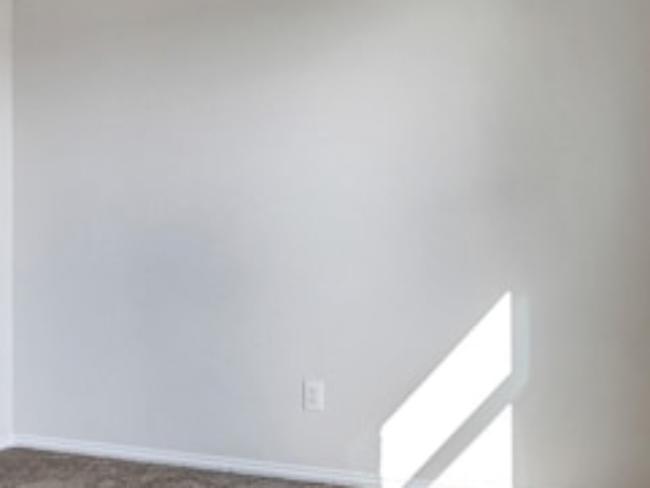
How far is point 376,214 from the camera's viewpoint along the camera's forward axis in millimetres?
2876

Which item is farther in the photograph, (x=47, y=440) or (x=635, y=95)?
(x=47, y=440)

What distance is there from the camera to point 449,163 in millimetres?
2796

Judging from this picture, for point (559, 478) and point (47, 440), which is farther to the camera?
point (47, 440)

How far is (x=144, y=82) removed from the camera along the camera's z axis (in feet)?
10.3

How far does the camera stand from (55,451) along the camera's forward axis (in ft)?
10.6

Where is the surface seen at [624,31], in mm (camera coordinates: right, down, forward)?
(993, -719, 2640)

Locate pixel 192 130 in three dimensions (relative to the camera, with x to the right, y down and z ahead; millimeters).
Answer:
(-555, -470, 3081)

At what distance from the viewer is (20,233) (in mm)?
3308

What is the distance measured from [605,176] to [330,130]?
985mm

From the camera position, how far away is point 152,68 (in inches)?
123

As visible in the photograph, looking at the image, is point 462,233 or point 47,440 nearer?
point 462,233

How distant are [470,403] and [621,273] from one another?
2.24 ft

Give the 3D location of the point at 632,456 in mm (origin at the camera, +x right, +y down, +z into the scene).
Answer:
(1023, 716, 2675)

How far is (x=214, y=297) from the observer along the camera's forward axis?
306 centimetres

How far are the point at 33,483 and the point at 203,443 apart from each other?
0.68 metres

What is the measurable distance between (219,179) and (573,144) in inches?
52.4

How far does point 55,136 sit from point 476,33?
1829 millimetres

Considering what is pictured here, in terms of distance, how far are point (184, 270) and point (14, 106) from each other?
1129mm

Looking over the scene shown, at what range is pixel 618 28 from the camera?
8.68ft

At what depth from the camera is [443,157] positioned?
280 centimetres
